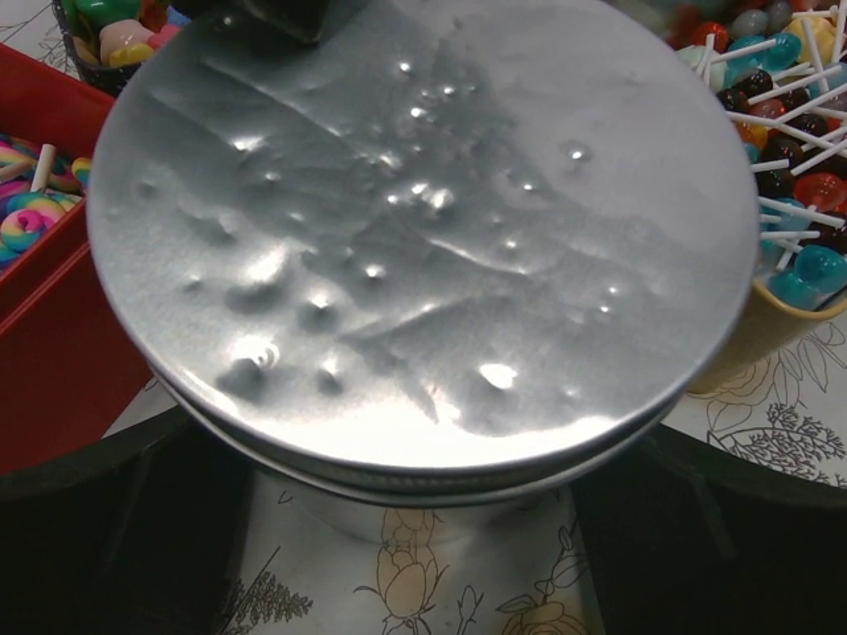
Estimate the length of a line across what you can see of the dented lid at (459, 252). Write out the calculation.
Real size ~ 7.5 cm
Edge pixels: (93, 252), (755, 252)
Size in the image = 755 - 93 = 662 px
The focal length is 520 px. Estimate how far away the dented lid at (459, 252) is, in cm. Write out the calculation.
Depth = focal length * real size / size in the image = 520 * 7.5 / 662 = 5.9 cm
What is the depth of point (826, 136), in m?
0.183
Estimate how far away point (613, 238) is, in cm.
6.0
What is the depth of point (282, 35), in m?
0.074
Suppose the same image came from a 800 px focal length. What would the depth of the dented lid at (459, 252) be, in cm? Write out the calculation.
Depth = focal length * real size / size in the image = 800 * 7.5 / 662 = 9.1 cm
